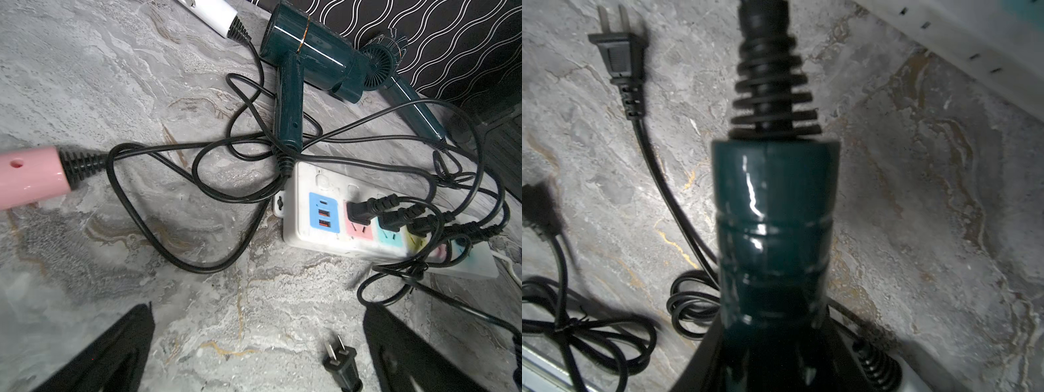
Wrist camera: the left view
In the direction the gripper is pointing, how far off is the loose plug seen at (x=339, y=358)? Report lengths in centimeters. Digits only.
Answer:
4.7
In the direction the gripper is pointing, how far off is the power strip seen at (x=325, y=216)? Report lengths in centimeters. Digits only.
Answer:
12.3
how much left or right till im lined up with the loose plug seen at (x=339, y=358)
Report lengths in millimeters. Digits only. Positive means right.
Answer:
68
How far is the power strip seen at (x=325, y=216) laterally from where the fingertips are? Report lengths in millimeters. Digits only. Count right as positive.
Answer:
64
